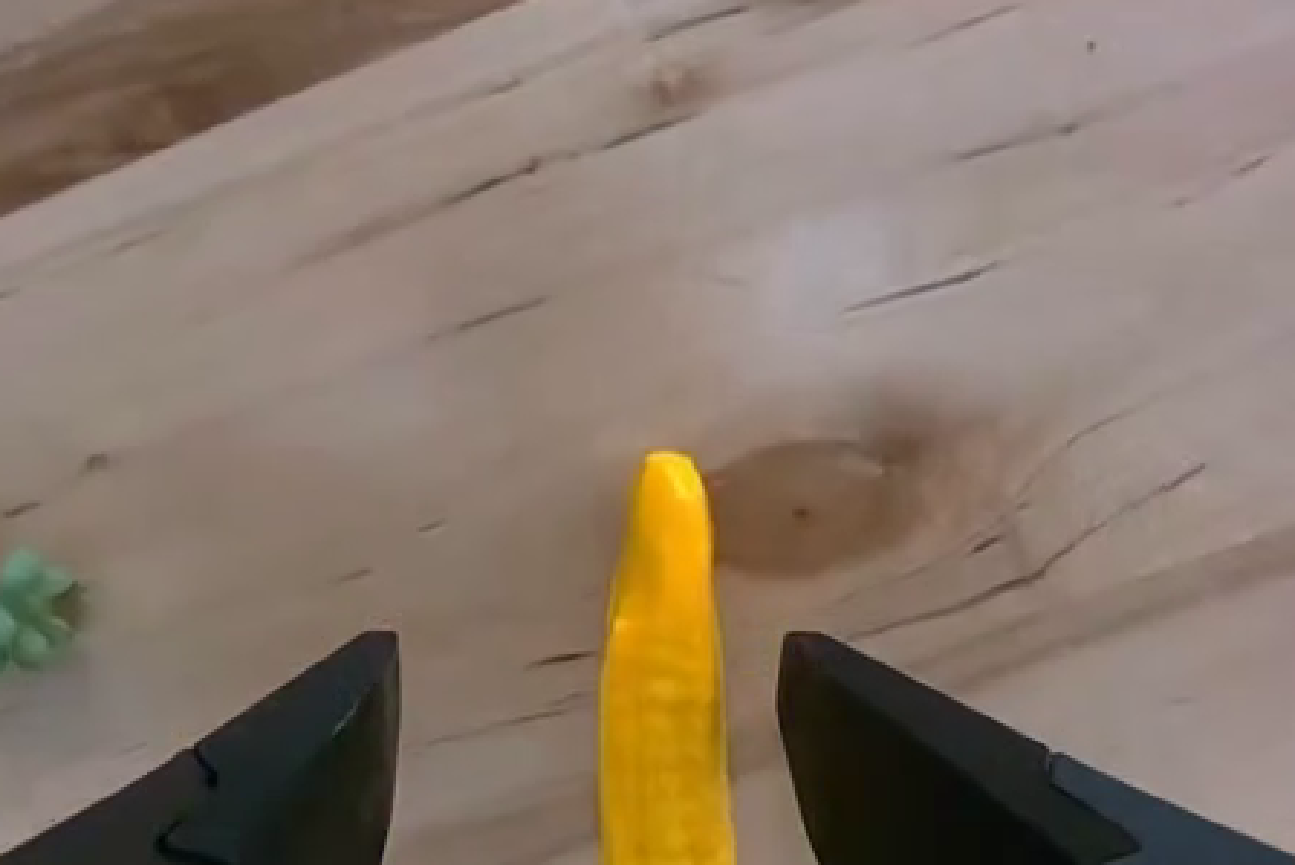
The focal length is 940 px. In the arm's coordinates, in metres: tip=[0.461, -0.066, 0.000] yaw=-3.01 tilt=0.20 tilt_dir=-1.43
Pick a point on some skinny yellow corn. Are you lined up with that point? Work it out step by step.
Skinny yellow corn: pixel (669, 837)
Spot straight below the gripper: (610, 678)
Gap right in the picture ≈ 0.007 m
Gap up in the picture ≈ -0.020 m
Picture right, in the arm's axes = (cos(yaw), sin(yaw)) = (cos(-3.01), sin(-3.01)) = (-0.991, -0.131)
Picture up, in the arm's axes = (-sin(yaw), cos(yaw)) = (0.131, -0.991)
Move = gap right × picture right + gap up × picture up = 0.007 × (-0.991, -0.131) + (-0.020) × (0.131, -0.991) = (-0.010, 0.019) m
New position = tip + move = (0.461, -0.066) + (-0.010, 0.019) = (0.451, -0.047) m
Distance to move = √((-0.010)² + 0.019²) = 0.021 m
Lined up (within 0.02 m)? 0.021 ≥ 0.02, so no
